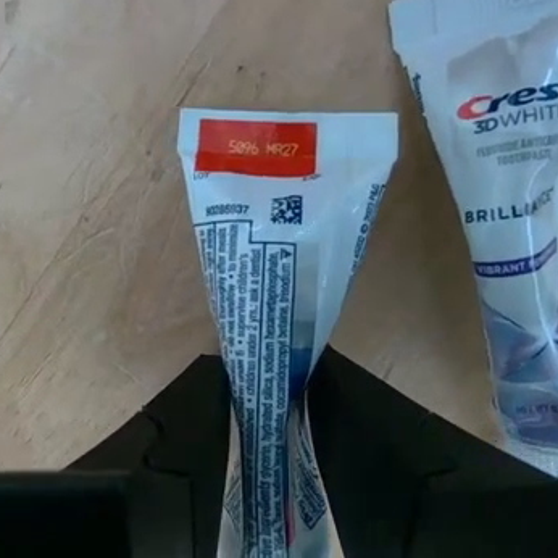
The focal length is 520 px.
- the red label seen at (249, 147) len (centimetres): 2.0
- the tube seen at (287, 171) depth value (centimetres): 8.8
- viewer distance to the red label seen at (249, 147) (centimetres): 8.8
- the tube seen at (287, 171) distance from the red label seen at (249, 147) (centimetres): 0.8
